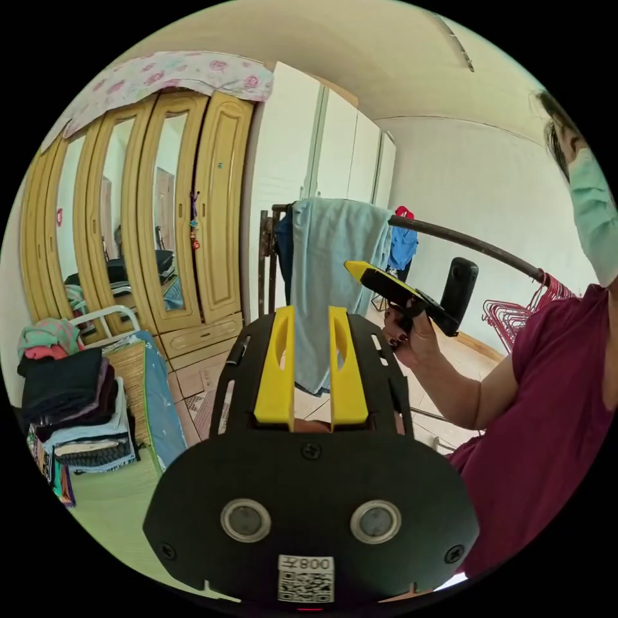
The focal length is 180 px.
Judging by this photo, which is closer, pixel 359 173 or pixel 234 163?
pixel 234 163

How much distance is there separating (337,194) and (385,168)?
160.6cm

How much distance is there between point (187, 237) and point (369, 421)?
1.652m

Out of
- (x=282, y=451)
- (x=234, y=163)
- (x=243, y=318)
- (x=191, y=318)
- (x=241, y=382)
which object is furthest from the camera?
(x=243, y=318)

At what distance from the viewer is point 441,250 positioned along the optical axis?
2833mm

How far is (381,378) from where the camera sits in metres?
0.076

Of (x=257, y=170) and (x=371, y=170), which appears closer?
(x=257, y=170)

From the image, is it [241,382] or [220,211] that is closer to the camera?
[241,382]

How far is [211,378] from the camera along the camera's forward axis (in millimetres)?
1731

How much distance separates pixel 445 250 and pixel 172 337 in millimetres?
4352

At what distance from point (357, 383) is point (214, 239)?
1.666 m

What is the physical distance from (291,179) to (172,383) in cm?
233.0

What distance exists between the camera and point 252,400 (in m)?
0.068

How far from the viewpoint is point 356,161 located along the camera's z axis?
188.0 centimetres

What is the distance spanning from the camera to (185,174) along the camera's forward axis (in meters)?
0.916

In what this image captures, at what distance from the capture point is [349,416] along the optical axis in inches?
2.47

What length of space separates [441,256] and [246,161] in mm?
3510

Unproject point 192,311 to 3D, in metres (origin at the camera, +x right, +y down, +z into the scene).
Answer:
(-1.099, -0.040, 1.467)

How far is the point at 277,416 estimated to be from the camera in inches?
2.47

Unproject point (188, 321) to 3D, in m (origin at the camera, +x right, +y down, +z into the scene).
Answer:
(-1.171, 0.056, 1.488)

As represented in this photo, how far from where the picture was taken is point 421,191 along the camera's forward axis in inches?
102.59

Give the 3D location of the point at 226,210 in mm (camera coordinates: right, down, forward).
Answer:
(-730, -899, 1309)

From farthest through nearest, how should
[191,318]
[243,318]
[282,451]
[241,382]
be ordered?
[243,318]
[191,318]
[241,382]
[282,451]
